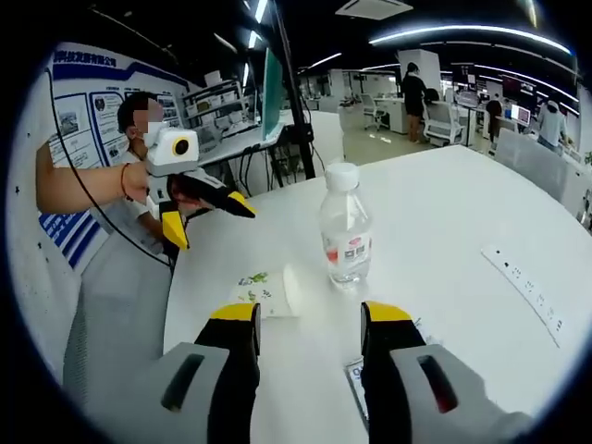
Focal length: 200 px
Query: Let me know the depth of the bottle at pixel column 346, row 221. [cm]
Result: approximately 18.8 cm
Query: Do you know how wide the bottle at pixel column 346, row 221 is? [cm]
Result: approximately 5.4 cm
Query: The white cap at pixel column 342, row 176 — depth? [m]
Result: approximately 0.171 m
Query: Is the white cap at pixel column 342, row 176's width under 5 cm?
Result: yes
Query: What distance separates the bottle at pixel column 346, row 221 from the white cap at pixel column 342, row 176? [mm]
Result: approximately 45 mm
